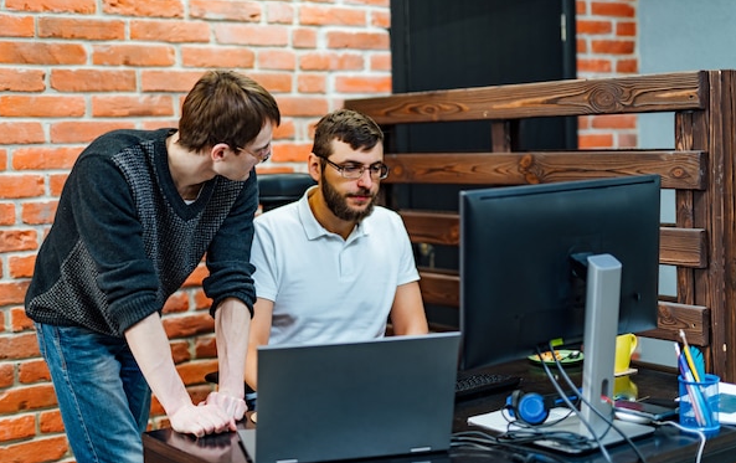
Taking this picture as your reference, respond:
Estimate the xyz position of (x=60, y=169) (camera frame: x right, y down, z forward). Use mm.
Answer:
(-930, -187, 3110)

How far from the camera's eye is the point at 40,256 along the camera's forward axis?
2.40 metres

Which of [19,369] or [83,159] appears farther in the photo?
[19,369]

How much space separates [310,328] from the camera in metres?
2.65

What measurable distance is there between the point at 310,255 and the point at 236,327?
0.38 m

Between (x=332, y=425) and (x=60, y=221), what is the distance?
2.93 ft

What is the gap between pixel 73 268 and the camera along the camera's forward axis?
7.42 feet

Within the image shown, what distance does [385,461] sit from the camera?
5.91 feet

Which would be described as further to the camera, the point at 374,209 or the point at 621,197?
the point at 374,209

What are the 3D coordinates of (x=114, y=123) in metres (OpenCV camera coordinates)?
(-0.79, -0.34, 3.21)

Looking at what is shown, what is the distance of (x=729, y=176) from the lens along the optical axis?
8.35 ft

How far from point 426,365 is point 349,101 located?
2.03m

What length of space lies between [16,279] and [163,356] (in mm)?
1086

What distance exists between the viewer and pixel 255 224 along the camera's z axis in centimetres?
268

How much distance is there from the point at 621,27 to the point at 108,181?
275cm

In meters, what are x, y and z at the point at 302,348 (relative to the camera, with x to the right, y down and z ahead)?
(-0.11, 0.19, 1.68)

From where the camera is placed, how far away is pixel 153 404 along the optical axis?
329 cm

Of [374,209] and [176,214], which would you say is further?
[374,209]

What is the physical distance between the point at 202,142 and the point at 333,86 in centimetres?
153

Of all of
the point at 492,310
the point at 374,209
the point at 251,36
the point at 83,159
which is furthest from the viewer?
the point at 251,36

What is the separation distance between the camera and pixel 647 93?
8.72 ft

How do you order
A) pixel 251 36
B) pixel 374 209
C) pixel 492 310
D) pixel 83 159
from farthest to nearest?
1. pixel 251 36
2. pixel 374 209
3. pixel 83 159
4. pixel 492 310

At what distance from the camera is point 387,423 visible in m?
1.80
